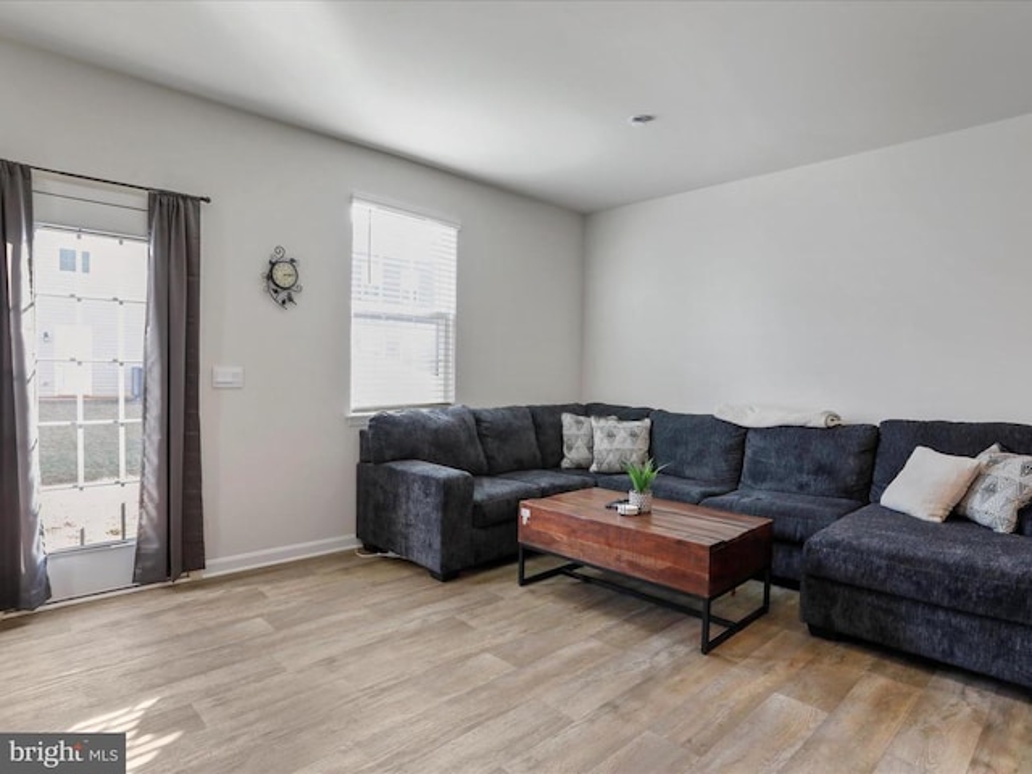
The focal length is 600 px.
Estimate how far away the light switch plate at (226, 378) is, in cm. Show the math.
Edge pixels: (211, 377), (244, 377)
True size: about 18.7 cm
Size in the image = 244 - 211 = 33 px
Depth = focal length * true size / size in the image = 600 * 18.7 / 33 = 340.0 cm
